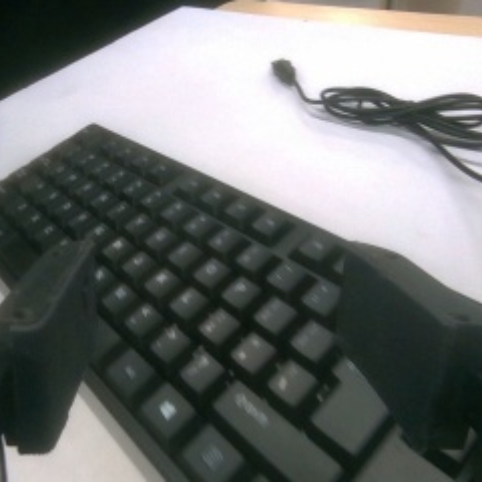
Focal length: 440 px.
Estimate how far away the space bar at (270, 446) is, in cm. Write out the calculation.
Actual size ~ 1.5 cm
Opposite edges: (261, 458), (289, 425)
Size in the image = sqrt((289 - 261)**2 + (458 - 425)**2) = 43 px
Depth = focal length * actual size / size in the image = 440 * 1.5 / 43 = 15.3 cm
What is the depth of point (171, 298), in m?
0.202
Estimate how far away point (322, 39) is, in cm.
41.8
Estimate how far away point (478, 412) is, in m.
0.068
